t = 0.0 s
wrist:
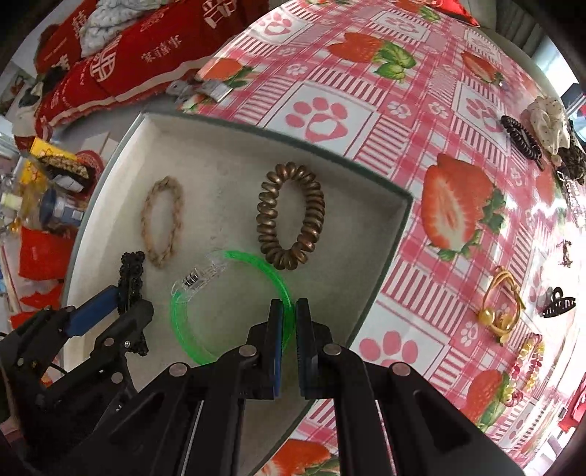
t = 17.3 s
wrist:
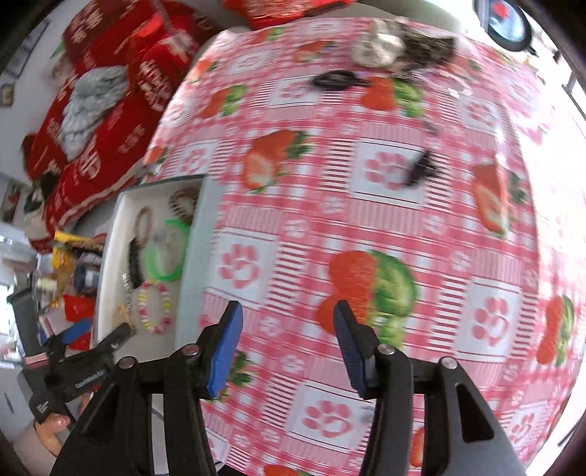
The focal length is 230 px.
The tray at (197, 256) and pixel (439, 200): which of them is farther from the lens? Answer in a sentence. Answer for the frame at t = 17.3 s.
Given the tray at (197, 256) and pixel (439, 200), the farther one from the lens is the tray at (197, 256).
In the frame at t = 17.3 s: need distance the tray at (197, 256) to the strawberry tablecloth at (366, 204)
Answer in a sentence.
As the crow flies, the tray at (197, 256) to the strawberry tablecloth at (366, 204) is 0.171 meters.
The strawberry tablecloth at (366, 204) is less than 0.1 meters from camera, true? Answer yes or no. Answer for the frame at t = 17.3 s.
No.
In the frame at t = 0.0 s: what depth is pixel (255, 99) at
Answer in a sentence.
The depth of pixel (255, 99) is 0.157 meters.
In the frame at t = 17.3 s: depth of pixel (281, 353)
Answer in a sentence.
Looking through the camera, pixel (281, 353) is about 0.190 meters away.
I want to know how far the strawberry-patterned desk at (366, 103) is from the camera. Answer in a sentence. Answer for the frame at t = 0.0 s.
The z-distance from the camera to the strawberry-patterned desk at (366, 103) is 0.141 meters.
